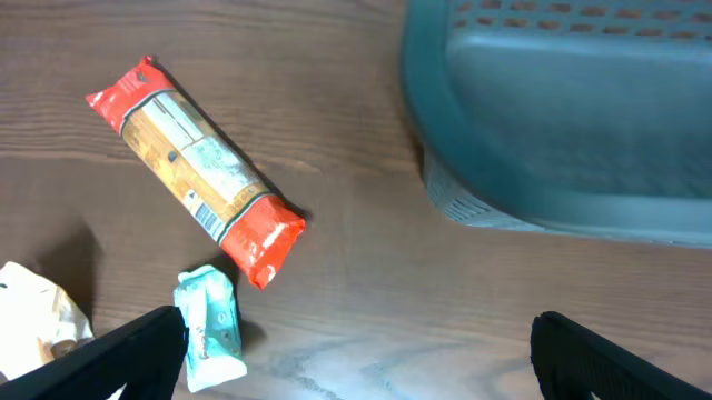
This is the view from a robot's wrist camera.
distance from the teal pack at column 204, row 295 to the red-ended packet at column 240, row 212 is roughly 8.9 cm
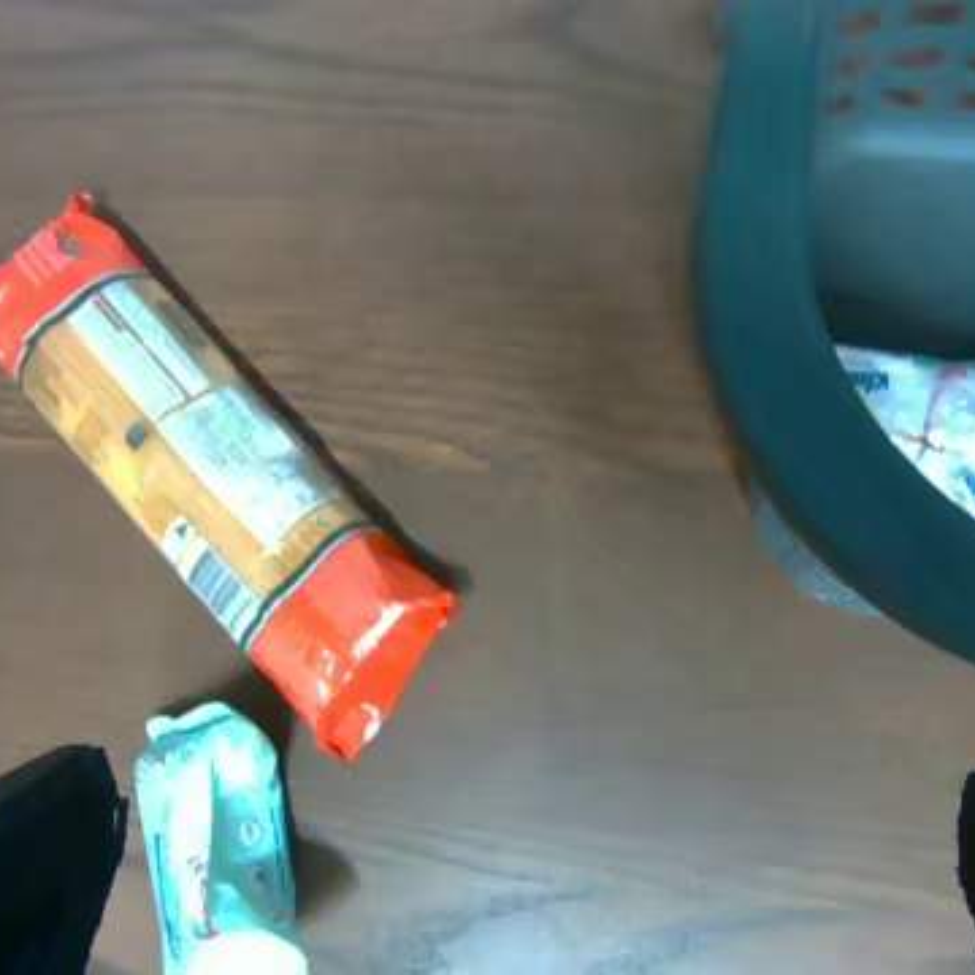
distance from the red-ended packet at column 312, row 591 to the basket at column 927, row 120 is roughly 35.0 cm
